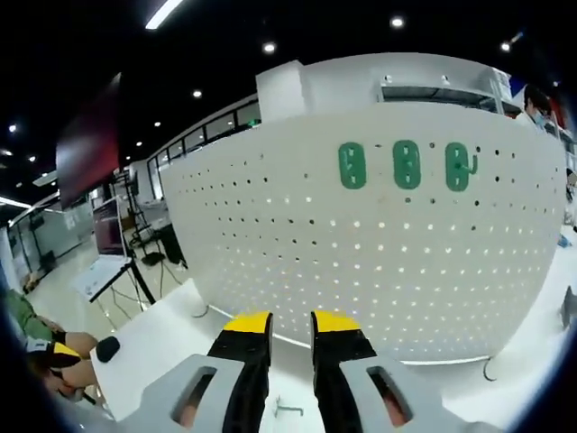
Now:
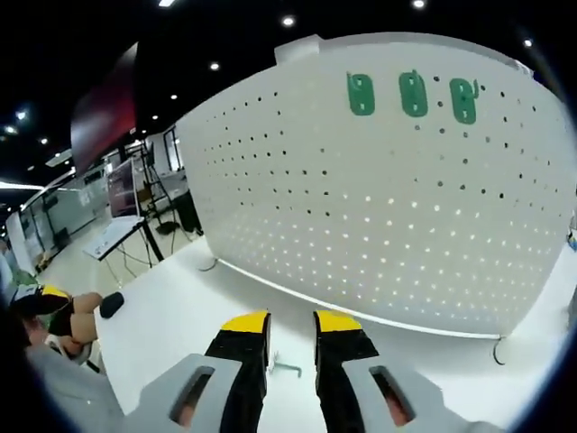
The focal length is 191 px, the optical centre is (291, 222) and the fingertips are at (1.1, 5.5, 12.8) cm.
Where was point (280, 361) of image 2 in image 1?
[282, 405]
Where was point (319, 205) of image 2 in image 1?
[308, 253]
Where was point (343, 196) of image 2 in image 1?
[332, 245]
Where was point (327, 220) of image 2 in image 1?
[316, 266]
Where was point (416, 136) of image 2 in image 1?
[407, 209]
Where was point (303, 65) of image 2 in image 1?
[291, 126]
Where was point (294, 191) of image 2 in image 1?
[281, 240]
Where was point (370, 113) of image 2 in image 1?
[361, 186]
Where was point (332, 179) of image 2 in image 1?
[319, 229]
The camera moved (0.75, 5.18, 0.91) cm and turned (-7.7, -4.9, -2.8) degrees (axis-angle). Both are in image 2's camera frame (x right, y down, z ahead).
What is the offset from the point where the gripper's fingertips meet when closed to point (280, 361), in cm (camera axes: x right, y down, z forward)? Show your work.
Match in image 1: (282, 405)
Lens distortion: too large to triangulate
Depth by eye ≈ 22.4 cm
Right of the camera ≈ -1.6 cm
Down from the camera ≈ 20.3 cm
From the fingertips = (right, down, depth) - fingertips = (-1.6, 20.3, 22.4) - (1.1, 5.5, 12.8) = (-2.7, 14.8, 9.6) cm
If I closed now, would that point be between the fingertips? no
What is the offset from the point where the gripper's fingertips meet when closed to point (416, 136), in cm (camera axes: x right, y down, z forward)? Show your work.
Match in image 1: (407, 209)
Lens distortion: too large to triangulate
Depth by eye ≈ 13.6 cm
Right of the camera ≈ 11.7 cm
Down from the camera ≈ -8.0 cm
From the fingertips = (right, down, depth) - fingertips = (11.7, -8.0, 13.6) - (1.1, 5.5, 12.8) = (10.6, -13.5, 0.8) cm
If I closed now, would that point be between the fingertips? no
